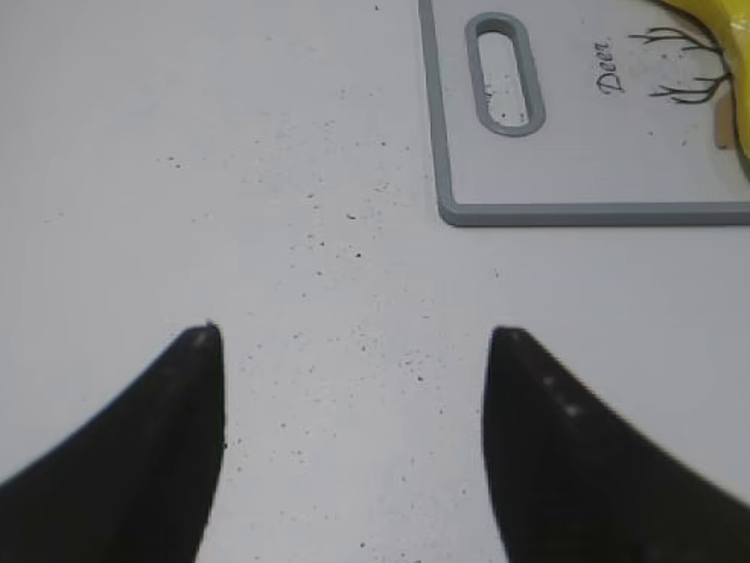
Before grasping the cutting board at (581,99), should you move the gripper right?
Yes
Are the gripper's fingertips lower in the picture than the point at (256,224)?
Yes
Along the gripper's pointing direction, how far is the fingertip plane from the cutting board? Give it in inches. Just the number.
13
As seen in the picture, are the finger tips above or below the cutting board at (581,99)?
Below
